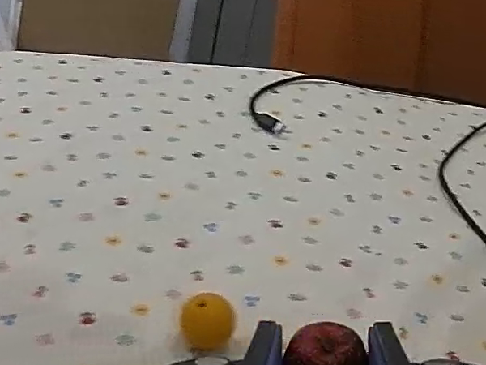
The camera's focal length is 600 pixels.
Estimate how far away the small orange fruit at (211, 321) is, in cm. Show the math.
Real size ≈ 2.4 cm
Opposite edges: (180, 321), (235, 321)
Size in the image = 235 − 180 = 55 px
Distance from the camera = focal length × real size / size in the image = 600 × 2.4 / 55 = 26.2 cm
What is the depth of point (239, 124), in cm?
43.9
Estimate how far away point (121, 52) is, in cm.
158.8
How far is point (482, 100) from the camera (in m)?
0.761
